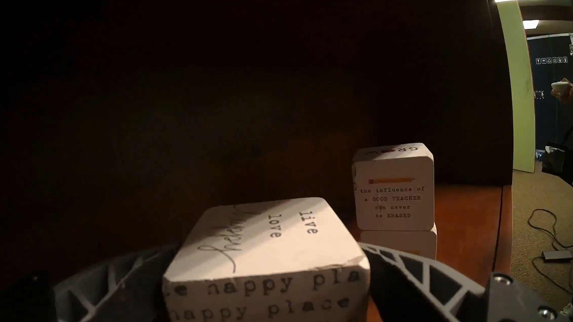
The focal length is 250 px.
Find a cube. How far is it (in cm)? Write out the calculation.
Pixel: (265, 284)
Endpoints: (168, 313), (368, 293)
Size in pixels = sqrt((368 - 168)^2 + (313 - 293)^2) = 201 px
Physical size ≈ 6.6 cm
Depth = focal length * physical size / size in pixels = 250 * 6.6 / 201 = 8.2 cm
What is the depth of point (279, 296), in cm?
7.6
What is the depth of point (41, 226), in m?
0.191
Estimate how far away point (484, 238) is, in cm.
30.0
